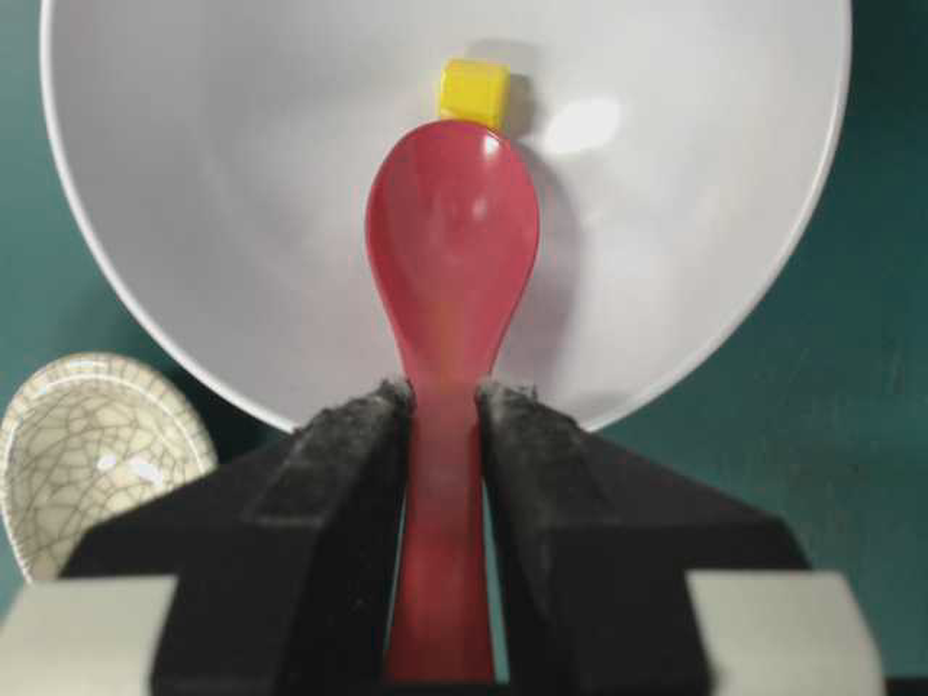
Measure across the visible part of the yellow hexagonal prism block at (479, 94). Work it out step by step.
Actual size ≈ 1.5 cm
Endpoints: (441, 86), (508, 100)
Apparent size = √((508 - 441)² + (100 - 86)²) = 68 px
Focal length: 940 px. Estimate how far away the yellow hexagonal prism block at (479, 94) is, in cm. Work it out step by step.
Depth = focal length · actual size / apparent size = 940 · 1.5 / 68 = 20.7 cm
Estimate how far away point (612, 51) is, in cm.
21.1
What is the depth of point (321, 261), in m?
0.218
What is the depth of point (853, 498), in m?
0.245
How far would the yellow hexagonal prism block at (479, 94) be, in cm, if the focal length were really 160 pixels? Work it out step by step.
Depth = focal length · actual size / apparent size = 160 · 1.5 / 68 = 3.5 cm
